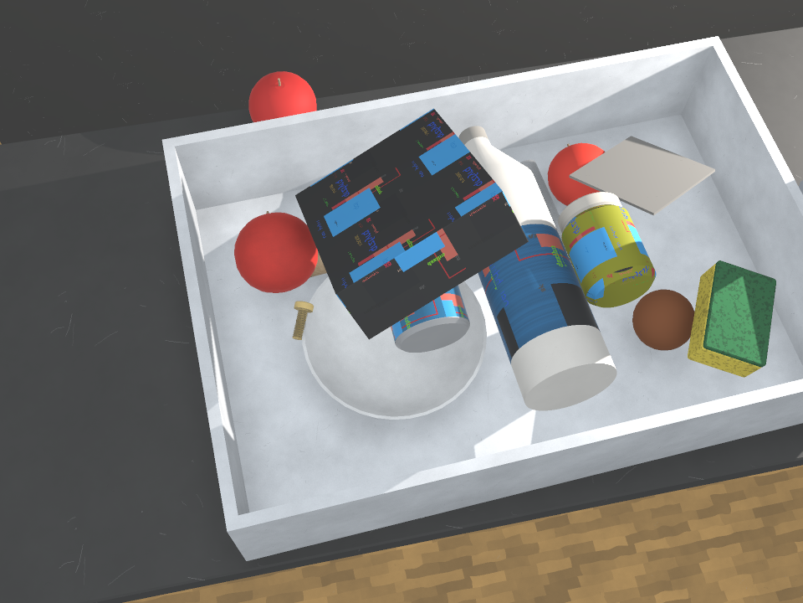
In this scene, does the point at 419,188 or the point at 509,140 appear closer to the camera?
the point at 419,188

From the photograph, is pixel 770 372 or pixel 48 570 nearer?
pixel 48 570

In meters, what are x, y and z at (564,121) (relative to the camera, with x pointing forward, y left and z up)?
(1.040, -0.185, 0.204)

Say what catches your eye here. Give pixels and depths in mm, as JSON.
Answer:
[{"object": "bottle", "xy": [539, 296], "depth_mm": 833}, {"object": "jar", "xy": [606, 250], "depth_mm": 833}]

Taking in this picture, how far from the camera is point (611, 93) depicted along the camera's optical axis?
101.4 cm

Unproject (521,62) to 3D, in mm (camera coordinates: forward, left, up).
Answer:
(1576, -207, 412)

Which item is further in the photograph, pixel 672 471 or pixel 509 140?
pixel 509 140

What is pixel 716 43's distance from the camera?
98.4cm

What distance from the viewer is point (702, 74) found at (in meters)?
1.018

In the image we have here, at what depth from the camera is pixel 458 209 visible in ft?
2.442

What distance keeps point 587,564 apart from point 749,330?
0.780 meters

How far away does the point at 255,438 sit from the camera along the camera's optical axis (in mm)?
895

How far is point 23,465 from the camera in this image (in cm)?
88.2

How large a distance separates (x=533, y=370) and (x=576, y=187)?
0.826ft

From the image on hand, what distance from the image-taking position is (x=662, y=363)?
0.941m

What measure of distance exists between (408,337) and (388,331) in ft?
0.320

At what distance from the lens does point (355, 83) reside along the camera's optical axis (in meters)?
1.537

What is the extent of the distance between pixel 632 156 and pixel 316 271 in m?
0.355
